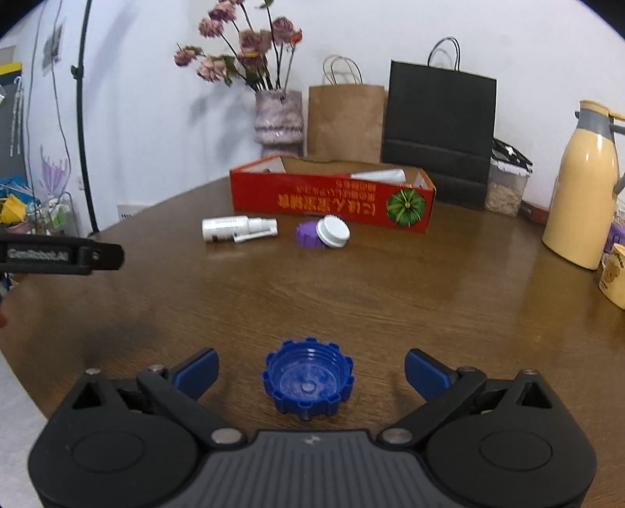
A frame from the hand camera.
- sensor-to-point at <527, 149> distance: 55.6 centimeters
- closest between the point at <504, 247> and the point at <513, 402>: the point at <513, 402>
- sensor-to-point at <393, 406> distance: 16.4 centimeters
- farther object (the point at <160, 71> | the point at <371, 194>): the point at <160, 71>
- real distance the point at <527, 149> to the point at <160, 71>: 123.2 centimeters
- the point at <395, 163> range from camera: 60.7 centimeters
